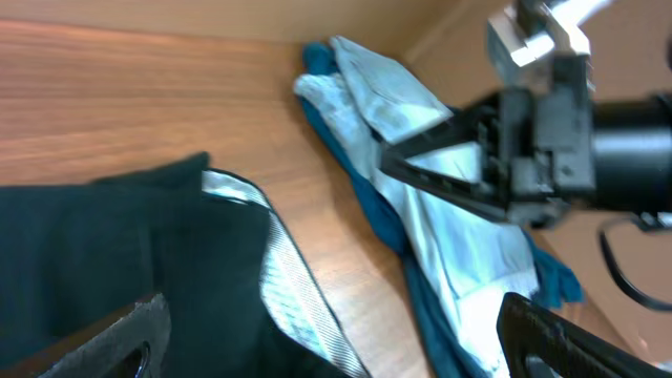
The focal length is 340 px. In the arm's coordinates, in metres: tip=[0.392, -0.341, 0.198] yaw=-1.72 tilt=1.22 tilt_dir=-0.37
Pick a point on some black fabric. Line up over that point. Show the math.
Black fabric: at (122, 237)
Where the gripper would land: below the image
Error right in the image ≈ -0.069 m
Error up in the image ≈ 0.075 m
Image right, in the arm's axes = (cos(yaw), sin(yaw)) = (cos(-1.72), sin(-1.72)) = (-0.149, -0.989)
Image up, in the arm's axes = (-sin(yaw), cos(yaw)) = (0.989, -0.149)
Move = error right · image right + error up · image up = -0.069 · (-0.149, -0.989) + 0.075 · (0.989, -0.149) = (0.084, 0.057) m
Goal = tip + move = (0.392, -0.341) + (0.084, 0.057) = (0.476, -0.284) m
Distance to move = √(0.084² + 0.057²) = 0.102 m
Lined up before the move (within 0.02 m)? 0.102 ≥ 0.02, so no
